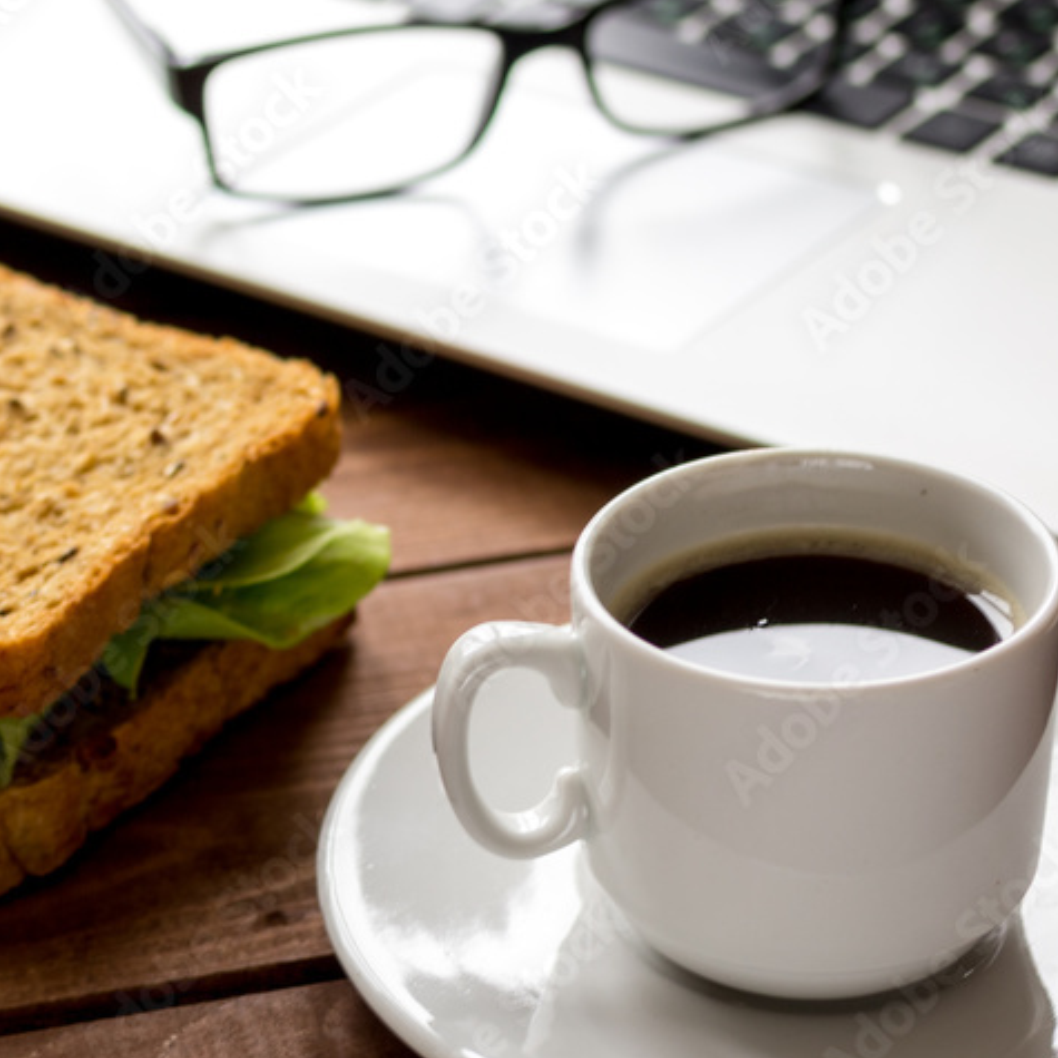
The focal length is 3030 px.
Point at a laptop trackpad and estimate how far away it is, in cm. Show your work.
Location: (562, 237)
Edges: (201, 257), (876, 210)
Span in the image = sqrt((876 - 201)^2 + (257 - 210)^2) = 677 px
Actual span ≈ 12.0 cm
Depth = focal length * actual span / span in the image = 3030 * 12.0 / 677 = 53.7 cm
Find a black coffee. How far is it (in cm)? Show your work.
Location: (820, 618)
Edges: (624, 618), (1012, 622)
Span in the image = sqrt((1012 - 624)^2 + (622 - 618)^2) = 388 px
Actual span ≈ 5.0 cm
Depth = focal length * actual span / span in the image = 3030 * 5.0 / 388 = 39.0 cm
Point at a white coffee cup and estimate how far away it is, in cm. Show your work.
Location: (791, 762)
Edges: (435, 745), (1050, 722)
Span in the image = sqrt((1050 - 435)^2 + (745 - 722)^2) = 615 px
Actual span ≈ 7.5 cm
Depth = focal length * actual span / span in the image = 3030 * 7.5 / 615 = 37.0 cm
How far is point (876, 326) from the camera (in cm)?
49.9
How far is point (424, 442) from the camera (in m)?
0.52
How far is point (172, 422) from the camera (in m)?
0.47
